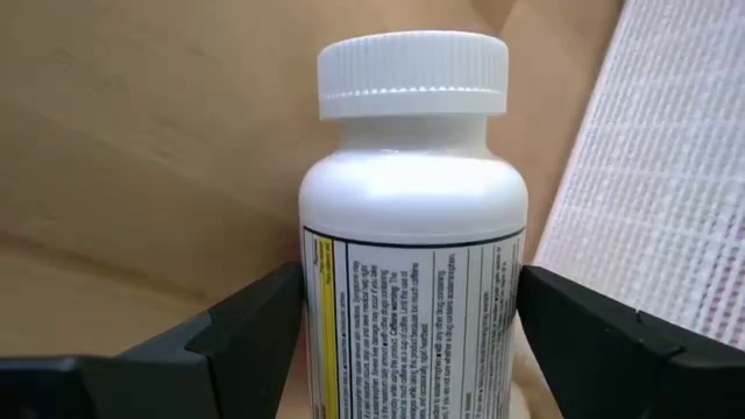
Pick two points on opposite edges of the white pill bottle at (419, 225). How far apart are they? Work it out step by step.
True span ≈ 5.5 cm
Endpoints: (300, 225), (525, 225)
Span in pixels = 525 - 300 = 225 px
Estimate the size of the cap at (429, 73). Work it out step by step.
True span ≈ 4.5 cm
Endpoints: (317, 77), (507, 71)
Span in pixels = sqrt((507 - 317)^2 + (77 - 71)^2) = 190 px
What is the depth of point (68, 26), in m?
0.09
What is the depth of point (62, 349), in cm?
9.4
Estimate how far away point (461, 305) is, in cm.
8.5
